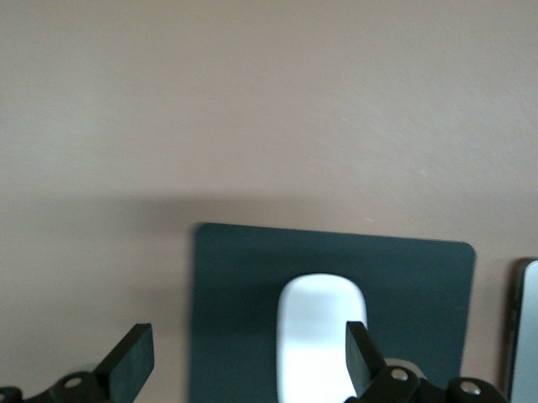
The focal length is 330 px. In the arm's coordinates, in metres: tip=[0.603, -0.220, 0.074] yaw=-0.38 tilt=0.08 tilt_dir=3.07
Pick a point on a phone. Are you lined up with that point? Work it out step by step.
Phone: at (522, 390)
Spot straight below the gripper: (265, 276)
Error right in the picture ≈ 0.186 m
Error up in the picture ≈ -0.084 m
Picture right, in the arm's axes = (cos(yaw), sin(yaw)) = (cos(-0.38), sin(-0.38)) = (0.929, -0.371)
Picture up, in the arm's axes = (-sin(yaw), cos(yaw)) = (0.371, 0.929)
Move = error right * picture right + error up * picture up = 0.186 * (0.929, -0.371) + (-0.084) * (0.371, 0.929) = (0.142, -0.147) m
Target = tip + move = (0.603, -0.220) + (0.142, -0.147) = (0.745, -0.367) m
Length of the move = sqrt(0.142^2 + (-0.147)^2) = 0.204 m
Lined up (within 0.02 m)? 0.204 >= 0.02, so no
